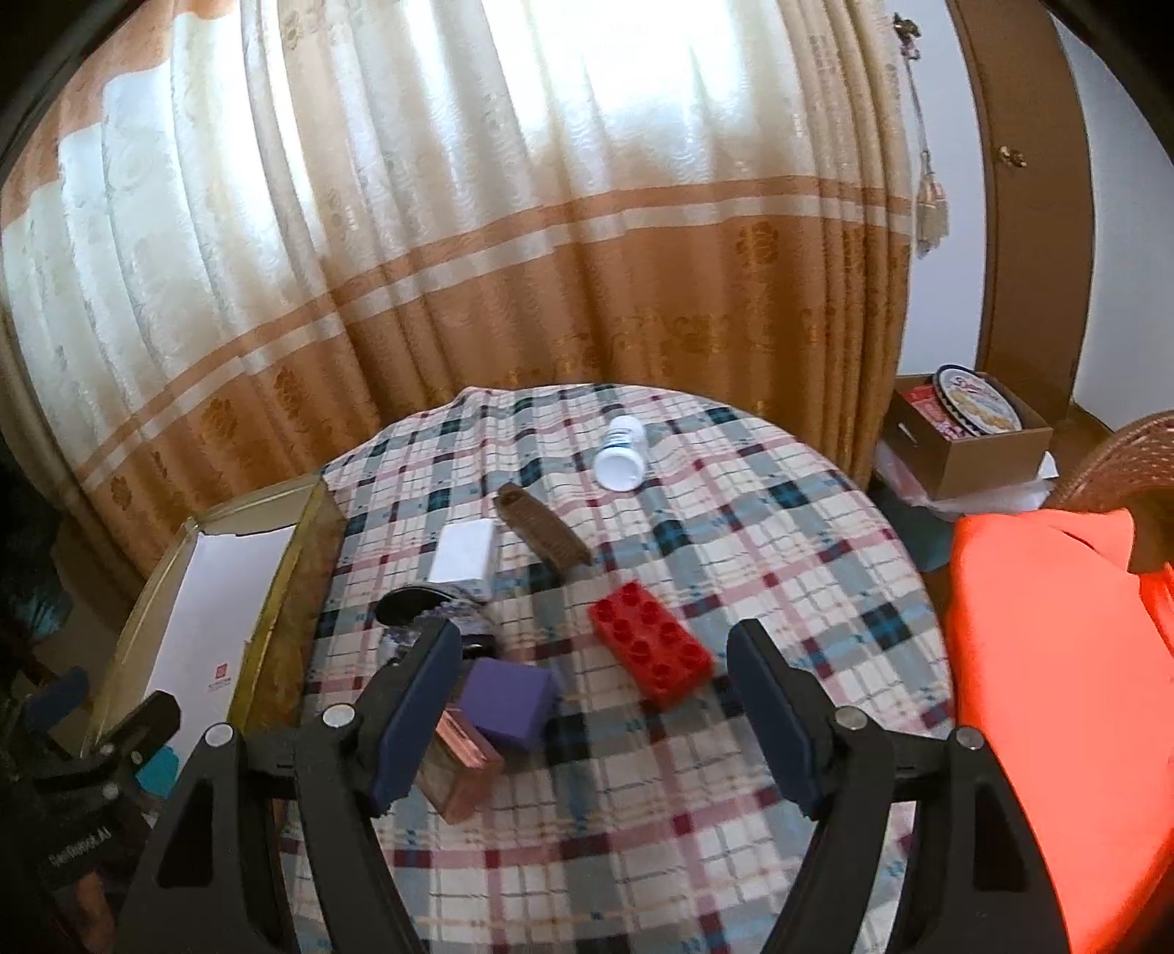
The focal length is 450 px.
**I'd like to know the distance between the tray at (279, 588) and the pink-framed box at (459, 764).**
6.8 inches

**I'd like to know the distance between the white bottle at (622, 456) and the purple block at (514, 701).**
6.7 inches

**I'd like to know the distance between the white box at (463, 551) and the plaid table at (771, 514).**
7.4 inches

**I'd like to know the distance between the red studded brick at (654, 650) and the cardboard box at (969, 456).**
32.2 inches

